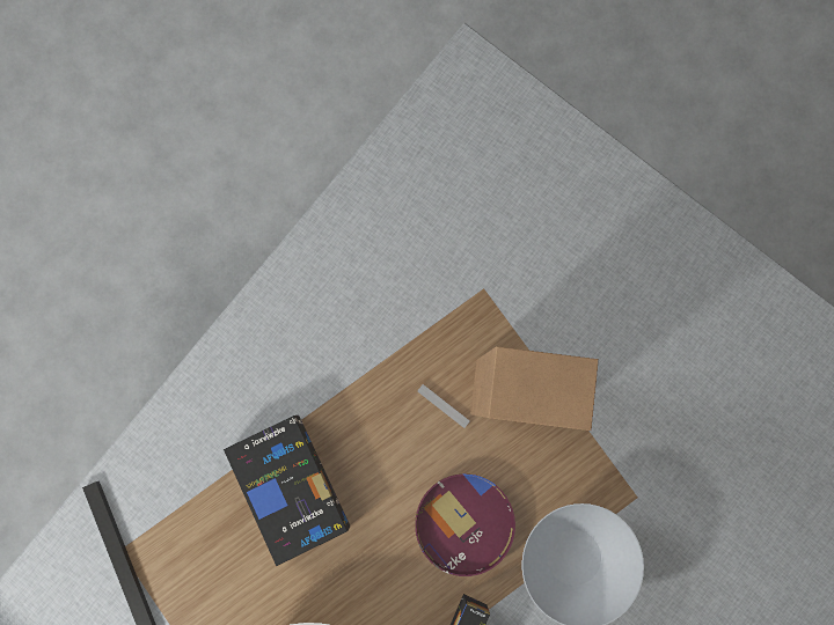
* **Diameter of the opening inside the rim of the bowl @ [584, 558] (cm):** 13
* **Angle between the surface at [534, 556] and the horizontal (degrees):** 52
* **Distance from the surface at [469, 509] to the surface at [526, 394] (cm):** 28
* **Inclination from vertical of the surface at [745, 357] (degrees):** 90
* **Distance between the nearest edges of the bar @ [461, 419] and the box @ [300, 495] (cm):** 14
